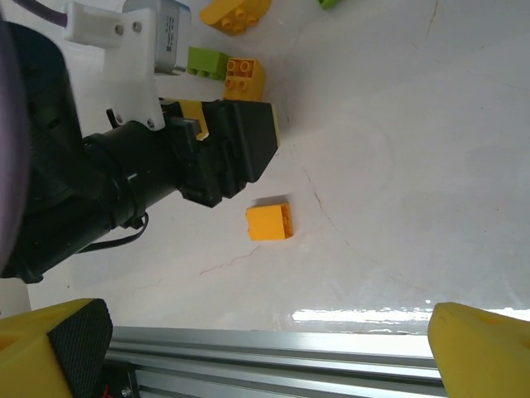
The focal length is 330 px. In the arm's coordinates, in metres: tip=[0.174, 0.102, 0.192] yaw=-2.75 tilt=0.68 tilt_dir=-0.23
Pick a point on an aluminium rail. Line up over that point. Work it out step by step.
Aluminium rail: pixel (273, 361)
Where the gripper would land: (399, 225)
Gap right in the picture: about -0.116 m
Gap up in the picture: about -0.153 m
Picture right, in the arm's axes = (cos(yaw), sin(yaw)) = (cos(-2.75), sin(-2.75)) = (-0.924, -0.382)
Picture up, in the arm's axes = (-sin(yaw), cos(yaw)) = (0.382, -0.924)
Move = gap right * picture right + gap up * picture up = -0.116 * (-0.924, -0.382) + (-0.153) * (0.382, -0.924) = (0.049, 0.186) m
Target = tip + move = (0.174, 0.102) + (0.049, 0.186) = (0.223, 0.288) m
Distance to move = sqrt(0.049^2 + 0.186^2) = 0.192 m
Lined up to begin with (within 0.02 m)? 0.192 >= 0.02, so no
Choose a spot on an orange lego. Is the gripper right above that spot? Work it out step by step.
Orange lego: pixel (269, 222)
Where the gripper would land: (399, 225)
Gap right in the picture: about -0.108 m
Gap up in the picture: about -0.006 m
Picture right, in the arm's axes = (cos(yaw), sin(yaw)) = (cos(-2.75), sin(-2.75)) = (-0.924, -0.382)
Picture up, in the arm's axes = (-sin(yaw), cos(yaw)) = (0.382, -0.924)
Move = gap right * picture right + gap up * picture up = -0.108 * (-0.924, -0.382) + (-0.006) * (0.382, -0.924) = (0.098, 0.047) m
Target = tip + move = (0.174, 0.102) + (0.098, 0.047) = (0.272, 0.149) m
Distance to move = sqrt(0.098^2 + 0.047^2) = 0.109 m
Lined up (within 0.02 m)? 0.109 >= 0.02, so no
